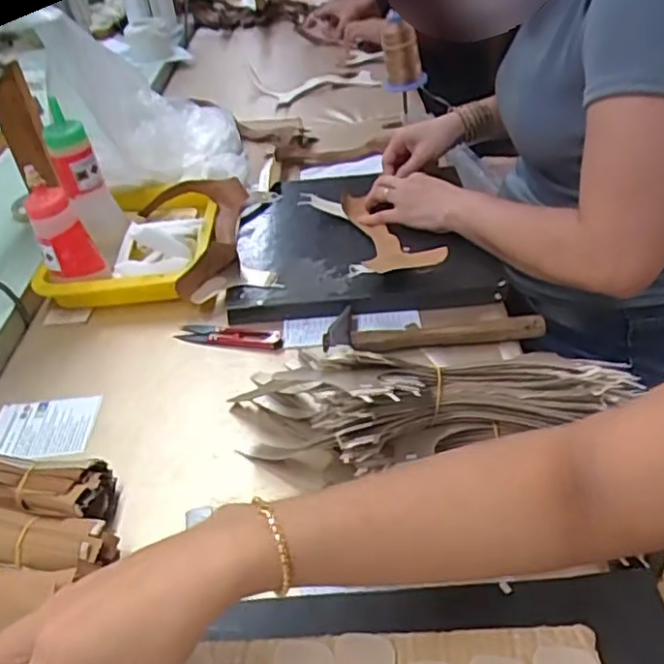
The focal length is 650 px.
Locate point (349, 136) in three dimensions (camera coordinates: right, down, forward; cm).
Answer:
(3.0, -33.2, 110.6)

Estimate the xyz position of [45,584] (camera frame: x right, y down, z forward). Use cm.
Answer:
(-18.0, 15.8, 40.7)

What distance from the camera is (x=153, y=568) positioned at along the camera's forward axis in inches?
12.20

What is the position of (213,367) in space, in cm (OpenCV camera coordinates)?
(-11.8, 3.5, 64.9)

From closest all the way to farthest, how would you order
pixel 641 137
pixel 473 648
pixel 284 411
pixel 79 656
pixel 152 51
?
pixel 79 656 < pixel 473 648 < pixel 641 137 < pixel 284 411 < pixel 152 51

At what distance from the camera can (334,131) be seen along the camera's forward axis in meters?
1.122

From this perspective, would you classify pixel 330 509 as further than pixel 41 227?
No

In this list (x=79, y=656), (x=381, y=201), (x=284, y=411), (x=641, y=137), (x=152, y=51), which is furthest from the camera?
(x=152, y=51)

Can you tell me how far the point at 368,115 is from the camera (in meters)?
1.122

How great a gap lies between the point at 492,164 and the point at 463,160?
2.11 inches

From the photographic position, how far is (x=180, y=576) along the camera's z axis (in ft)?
1.007

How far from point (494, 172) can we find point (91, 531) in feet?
2.864

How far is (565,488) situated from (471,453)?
0.179ft

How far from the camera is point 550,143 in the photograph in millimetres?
639

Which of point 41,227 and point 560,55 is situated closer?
point 560,55

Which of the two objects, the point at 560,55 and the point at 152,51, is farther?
the point at 152,51

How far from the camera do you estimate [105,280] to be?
2.364 ft

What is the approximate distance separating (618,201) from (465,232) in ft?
0.627

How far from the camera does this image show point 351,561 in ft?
1.085

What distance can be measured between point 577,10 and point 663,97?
13.7 cm

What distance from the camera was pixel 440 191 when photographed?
0.743 meters

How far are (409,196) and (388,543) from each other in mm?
506

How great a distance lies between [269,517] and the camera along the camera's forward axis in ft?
1.063
